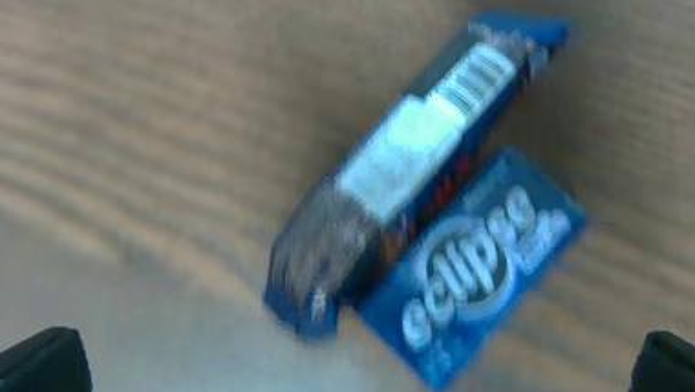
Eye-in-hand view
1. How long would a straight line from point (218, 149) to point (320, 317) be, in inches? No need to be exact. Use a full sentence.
From point (218, 149) to point (320, 317) it is 3 inches.
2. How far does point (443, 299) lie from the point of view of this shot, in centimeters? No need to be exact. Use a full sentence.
From the viewpoint of this photo, point (443, 299) is 19 centimeters away.
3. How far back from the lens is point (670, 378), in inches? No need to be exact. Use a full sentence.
The camera sees point (670, 378) at a depth of 3 inches.
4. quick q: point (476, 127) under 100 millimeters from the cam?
No.
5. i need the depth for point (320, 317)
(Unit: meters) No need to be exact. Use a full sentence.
Point (320, 317) lies at roughly 0.19 meters from the camera.
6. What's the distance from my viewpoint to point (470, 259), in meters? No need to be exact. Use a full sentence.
Measured from the camera, point (470, 259) is 0.19 meters away.
